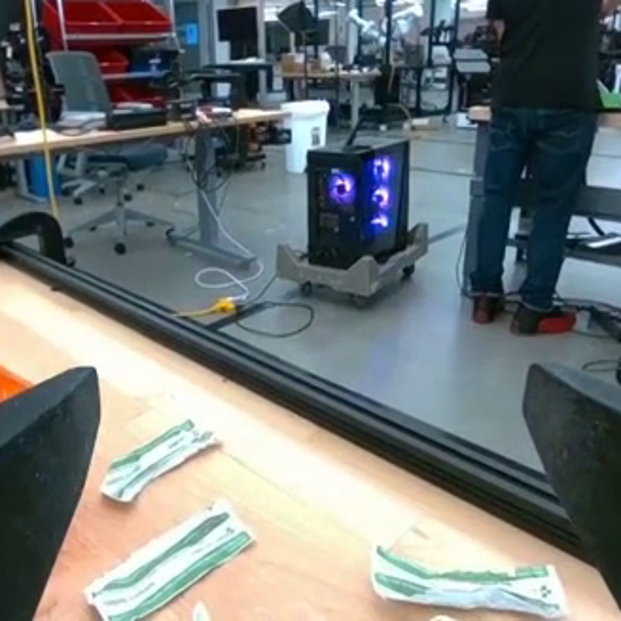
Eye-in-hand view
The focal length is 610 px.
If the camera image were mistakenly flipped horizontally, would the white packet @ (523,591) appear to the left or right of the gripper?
left
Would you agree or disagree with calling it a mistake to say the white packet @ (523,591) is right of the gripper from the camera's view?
disagree
